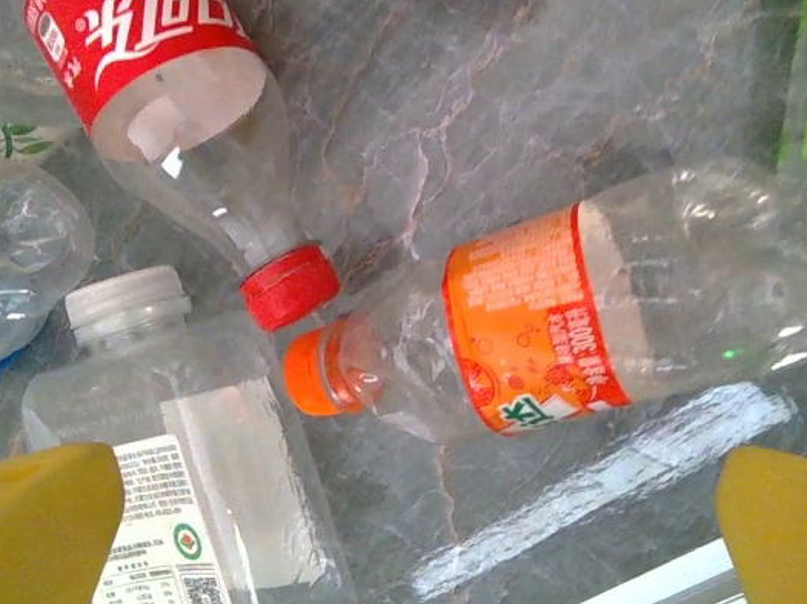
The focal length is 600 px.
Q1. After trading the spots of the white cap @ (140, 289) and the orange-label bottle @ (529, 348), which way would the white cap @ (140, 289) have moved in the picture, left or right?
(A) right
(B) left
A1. A

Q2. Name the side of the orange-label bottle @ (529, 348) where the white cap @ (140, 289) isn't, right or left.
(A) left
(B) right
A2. B

